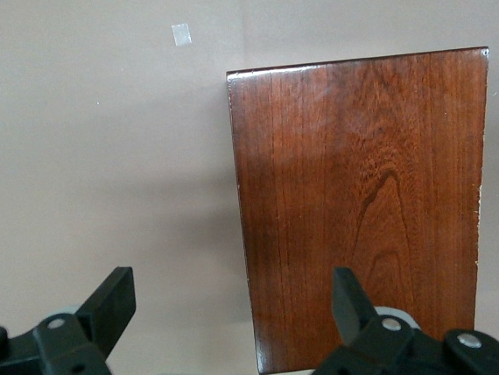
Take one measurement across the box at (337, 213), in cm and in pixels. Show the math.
Real size ≈ 25.3 cm
Endpoints: (242, 223), (479, 200)
Apparent size = √((479 - 242)² + (223 - 200)²) = 238 px
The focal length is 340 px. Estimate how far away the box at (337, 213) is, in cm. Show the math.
Depth = focal length × real size / apparent size = 340 × 25.3 / 238 = 36.1 cm
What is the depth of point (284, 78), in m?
0.323
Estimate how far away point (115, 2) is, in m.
0.495
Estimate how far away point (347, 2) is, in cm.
50.6
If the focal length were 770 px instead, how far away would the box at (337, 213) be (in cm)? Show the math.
Depth = focal length × real size / apparent size = 770 × 25.3 / 238 = 81.9 cm
